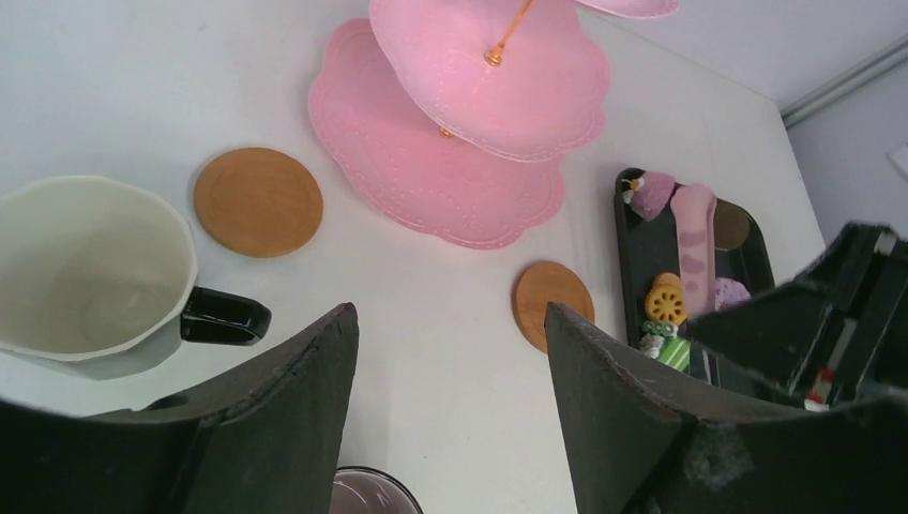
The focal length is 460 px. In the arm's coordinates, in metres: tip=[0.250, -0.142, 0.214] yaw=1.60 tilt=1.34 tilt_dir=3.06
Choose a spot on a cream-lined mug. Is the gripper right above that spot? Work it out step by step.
Cream-lined mug: pixel (86, 269)
Going straight down, the gripper lands at: (324, 396)
Offset right in the image ≈ -0.145 m
Offset up in the image ≈ 0.055 m
Image right, in the arm's axes = (cos(yaw), sin(yaw)) = (cos(1.60), sin(1.60)) = (-0.029, 1.000)
Image up, in the arm's axes = (-sin(yaw), cos(yaw)) = (-1.000, -0.029)
Move = offset right × image right + offset up × image up = -0.145 × (-0.029, 1.000) + 0.055 × (-1.000, -0.029) = (-0.051, -0.147) m
Target = tip + move = (0.250, -0.142) + (-0.051, -0.147) = (0.199, -0.289) m
Length of the move = √((-0.051)² + (-0.147)²) = 0.156 m
Lined up (within 0.02 m)? 0.156 ≥ 0.02, so no
